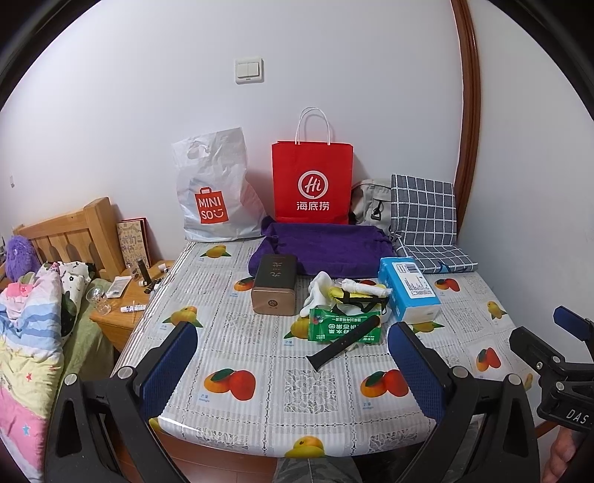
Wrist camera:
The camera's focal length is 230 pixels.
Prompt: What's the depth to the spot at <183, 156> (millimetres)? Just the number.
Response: 506

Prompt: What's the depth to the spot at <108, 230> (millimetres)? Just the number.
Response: 729

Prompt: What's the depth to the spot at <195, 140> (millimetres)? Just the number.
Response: 474

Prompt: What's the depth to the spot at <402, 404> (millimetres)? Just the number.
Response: 270

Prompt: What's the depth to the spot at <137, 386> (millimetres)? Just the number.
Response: 57

